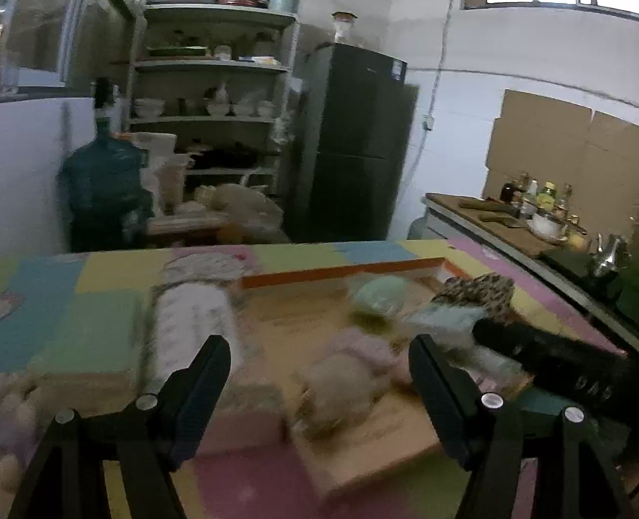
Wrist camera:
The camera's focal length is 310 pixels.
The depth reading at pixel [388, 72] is 1.66 m.
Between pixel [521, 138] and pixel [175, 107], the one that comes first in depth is pixel [521, 138].
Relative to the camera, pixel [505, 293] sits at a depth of 0.32 m.
